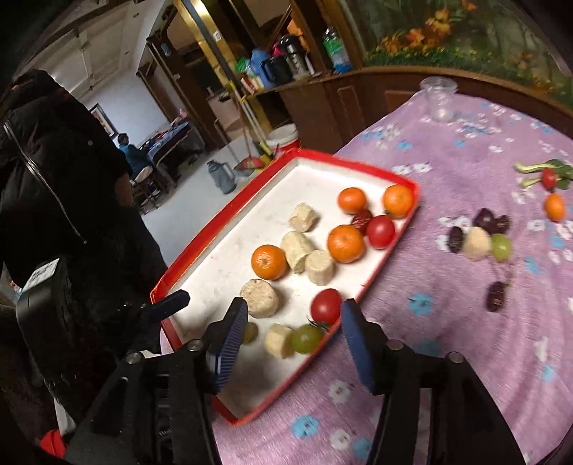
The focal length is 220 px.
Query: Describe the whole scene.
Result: A table with a flowered purple cloth holds a white tray with a red rim, containing orange, red and green round items and pale chunks. More small produce and a clear cup sit on the cloth. Behind it are wooden furniture with bottles on top and a person in another room, with a dark jacket at the left.
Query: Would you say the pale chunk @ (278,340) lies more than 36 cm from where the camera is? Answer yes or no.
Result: No
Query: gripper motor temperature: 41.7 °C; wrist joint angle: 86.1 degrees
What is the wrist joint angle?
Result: 86.1 degrees
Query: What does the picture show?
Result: A black gripper is over a red-rimmed white tray of small fruits and pale chunks on a patterned tablecloth.
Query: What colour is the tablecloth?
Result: Light purple
